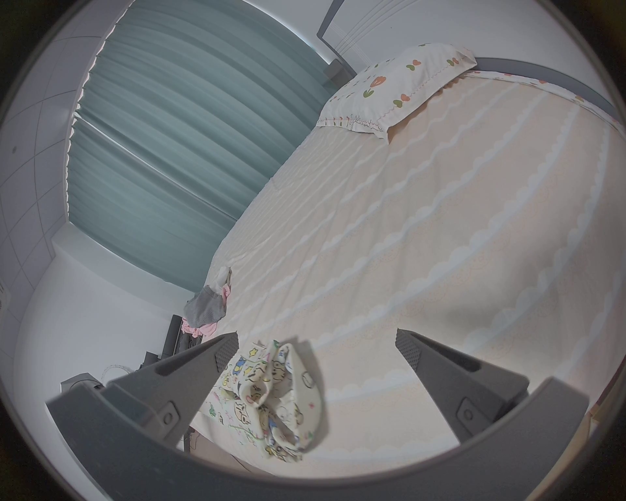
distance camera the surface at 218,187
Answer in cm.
142.7
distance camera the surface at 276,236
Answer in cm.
52.1
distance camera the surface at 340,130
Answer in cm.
56.2
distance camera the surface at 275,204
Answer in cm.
72.4
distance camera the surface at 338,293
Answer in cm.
24.6
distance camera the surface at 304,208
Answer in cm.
47.1
